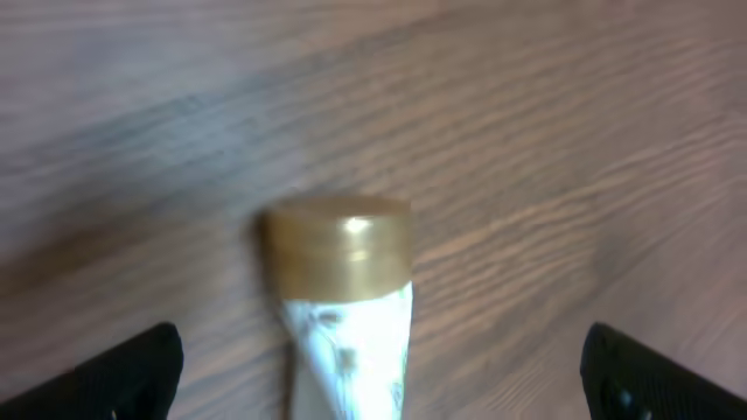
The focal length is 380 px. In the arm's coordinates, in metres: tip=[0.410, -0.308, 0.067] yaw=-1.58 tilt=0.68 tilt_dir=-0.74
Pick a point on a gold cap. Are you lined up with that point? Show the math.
Gold cap: pixel (339, 244)
Going straight down, the gripper lands at: (327, 317)
Error right in the picture ≈ 0.003 m
Error up in the picture ≈ 0.024 m
Picture right, in the arm's axes = (cos(yaw), sin(yaw)) = (cos(-1.58), sin(-1.58)) = (-0.009, -1.000)
Picture up, in the arm's axes = (-sin(yaw), cos(yaw)) = (1.000, -0.009)
Move = error right × picture right + error up × picture up = 0.003 × (-0.009, -1.000) + 0.024 × (1.000, -0.009) = (0.024, -0.003) m
Target = tip + move = (0.410, -0.308) + (0.024, -0.003) = (0.434, -0.311) m
Length of the move = √(0.024² + (-0.003)²) = 0.024 m
Lined up (within 0.02 m)? 0.024 ≥ 0.02, so no
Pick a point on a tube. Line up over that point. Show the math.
Tube: pixel (349, 349)
Going straight down, the gripper lands at: (327, 317)
Error right in the picture ≈ 0.007 m
Error up in the picture ≈ -0.010 m
Picture right, in the arm's axes = (cos(yaw), sin(yaw)) = (cos(-1.58), sin(-1.58)) = (-0.009, -1.000)
Picture up, in the arm's axes = (-sin(yaw), cos(yaw)) = (1.000, -0.009)
Move = error right × picture right + error up × picture up = 0.007 × (-0.009, -1.000) + (-0.010) × (1.000, -0.009) = (-0.010, -0.007) m
Target = tip + move = (0.410, -0.308) + (-0.010, -0.007) = (0.400, -0.315) m
Length of the move = √((-0.010)² + (-0.007)²) = 0.012 m
Lined up already (within 0.02 m)? 0.012 < 0.02, so yes
